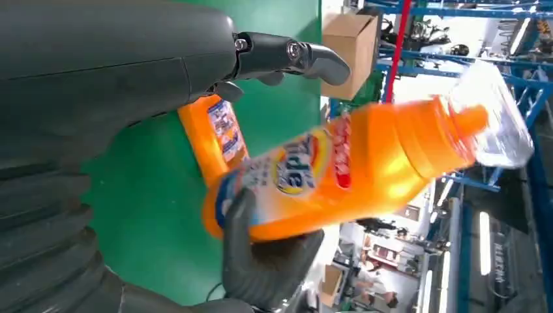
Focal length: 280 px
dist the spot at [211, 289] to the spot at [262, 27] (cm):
55.6
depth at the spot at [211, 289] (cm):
60.1
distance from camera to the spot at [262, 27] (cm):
57.5
